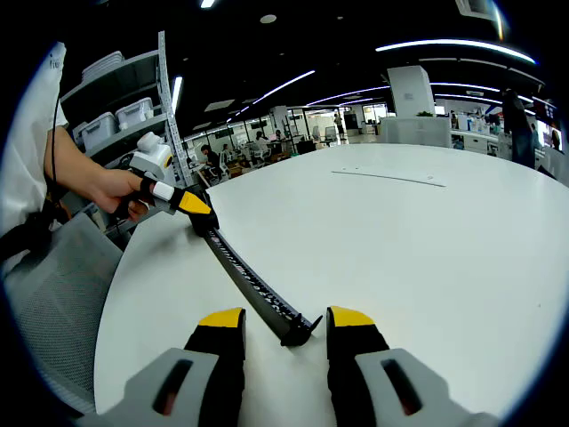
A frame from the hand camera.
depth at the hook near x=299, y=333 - 100 millimetres
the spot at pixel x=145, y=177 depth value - 233 millimetres
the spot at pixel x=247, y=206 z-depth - 385 millimetres
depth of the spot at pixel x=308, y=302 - 140 millimetres
